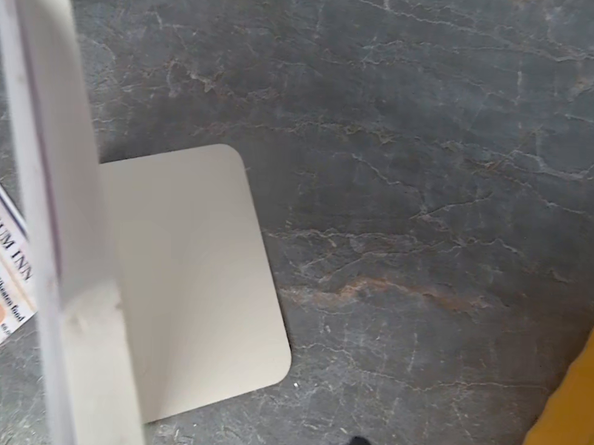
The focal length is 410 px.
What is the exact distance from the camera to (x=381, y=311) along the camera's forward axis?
0.273m

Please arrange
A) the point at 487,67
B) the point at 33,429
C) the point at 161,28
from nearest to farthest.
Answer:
the point at 33,429 → the point at 161,28 → the point at 487,67

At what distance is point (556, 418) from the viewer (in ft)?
0.830

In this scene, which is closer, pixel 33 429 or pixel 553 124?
pixel 33 429

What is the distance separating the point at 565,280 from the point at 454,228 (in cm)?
7.2

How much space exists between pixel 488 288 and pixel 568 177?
0.089 metres

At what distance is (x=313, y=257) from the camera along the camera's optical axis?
0.275 metres

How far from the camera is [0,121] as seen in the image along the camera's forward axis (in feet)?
0.870

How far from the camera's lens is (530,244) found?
0.965 feet

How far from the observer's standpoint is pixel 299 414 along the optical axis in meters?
0.253

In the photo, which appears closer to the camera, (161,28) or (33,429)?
(33,429)

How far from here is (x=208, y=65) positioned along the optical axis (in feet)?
0.964

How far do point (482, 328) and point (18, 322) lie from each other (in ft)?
0.983

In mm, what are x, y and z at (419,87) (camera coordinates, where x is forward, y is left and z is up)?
(309, -81, 86)

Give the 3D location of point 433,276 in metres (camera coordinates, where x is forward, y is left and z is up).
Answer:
(0.282, -0.084, -0.033)

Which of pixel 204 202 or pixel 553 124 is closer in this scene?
pixel 204 202

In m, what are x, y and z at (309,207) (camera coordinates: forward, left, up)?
(0.281, -0.005, 0.009)

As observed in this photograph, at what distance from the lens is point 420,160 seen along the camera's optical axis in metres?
0.298

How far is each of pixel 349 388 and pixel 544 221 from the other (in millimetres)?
162

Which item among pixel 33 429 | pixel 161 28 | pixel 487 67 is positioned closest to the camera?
pixel 33 429

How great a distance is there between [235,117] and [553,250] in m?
0.221

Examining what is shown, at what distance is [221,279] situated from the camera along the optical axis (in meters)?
0.260

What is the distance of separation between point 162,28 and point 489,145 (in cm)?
24.2
